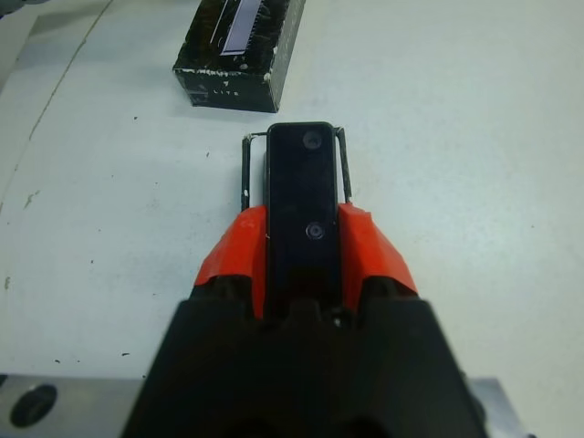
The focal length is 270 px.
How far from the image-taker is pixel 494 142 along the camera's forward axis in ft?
0.47

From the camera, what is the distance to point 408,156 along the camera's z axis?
0.14 m

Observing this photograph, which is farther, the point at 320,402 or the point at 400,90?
the point at 400,90

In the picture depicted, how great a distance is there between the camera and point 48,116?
172 mm

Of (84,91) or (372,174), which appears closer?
(372,174)

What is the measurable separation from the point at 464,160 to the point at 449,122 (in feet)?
0.08

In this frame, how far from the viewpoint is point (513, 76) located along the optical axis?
156mm

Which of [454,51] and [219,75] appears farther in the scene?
[454,51]

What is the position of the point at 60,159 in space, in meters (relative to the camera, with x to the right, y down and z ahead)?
(-0.144, -0.046, 0.161)

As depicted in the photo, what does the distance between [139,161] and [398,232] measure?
0.15 meters

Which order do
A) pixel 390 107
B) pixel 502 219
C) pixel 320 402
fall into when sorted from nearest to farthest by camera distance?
pixel 320 402, pixel 502 219, pixel 390 107

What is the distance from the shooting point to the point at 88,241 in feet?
0.47

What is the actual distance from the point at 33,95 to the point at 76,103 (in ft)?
0.13

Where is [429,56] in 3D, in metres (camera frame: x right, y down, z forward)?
(0.078, -0.109, 0.164)

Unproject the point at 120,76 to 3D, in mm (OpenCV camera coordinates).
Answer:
(-118, -105, 177)

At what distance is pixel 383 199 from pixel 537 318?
0.09 m

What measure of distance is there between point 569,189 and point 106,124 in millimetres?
261

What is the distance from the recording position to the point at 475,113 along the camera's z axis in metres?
0.15

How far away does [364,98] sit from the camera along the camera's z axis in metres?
0.16

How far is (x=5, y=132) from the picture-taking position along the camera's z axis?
0.17 meters

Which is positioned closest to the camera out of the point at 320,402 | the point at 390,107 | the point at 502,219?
the point at 320,402

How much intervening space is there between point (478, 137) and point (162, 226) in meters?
0.17

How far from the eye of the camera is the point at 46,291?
13.7cm
